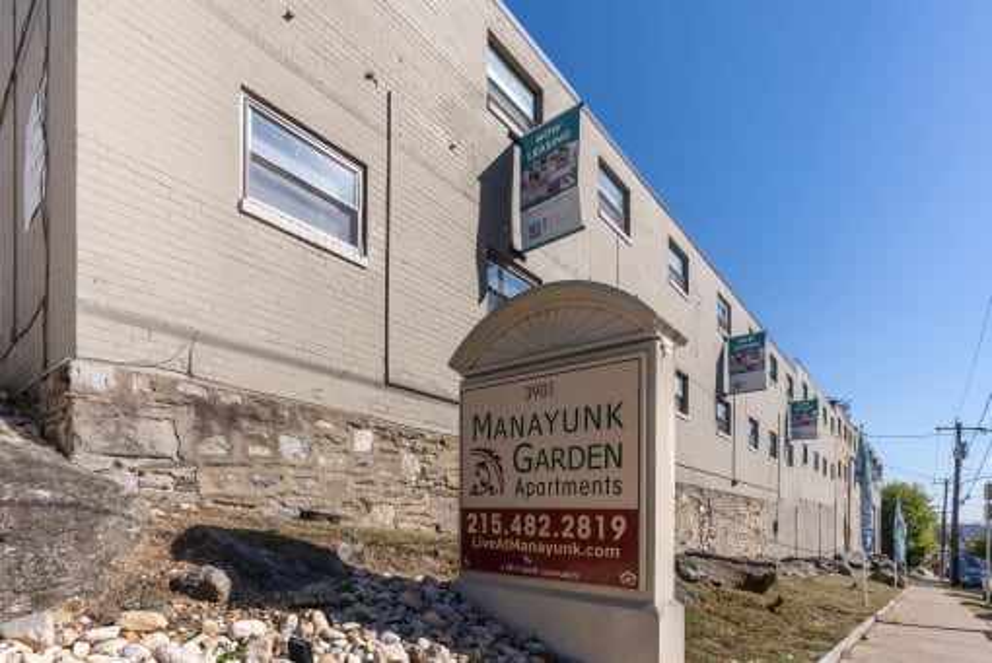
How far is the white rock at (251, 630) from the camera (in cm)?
418.0
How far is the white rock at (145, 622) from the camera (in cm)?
399.2
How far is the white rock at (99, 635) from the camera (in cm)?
379.5
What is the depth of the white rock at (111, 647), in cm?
368.8
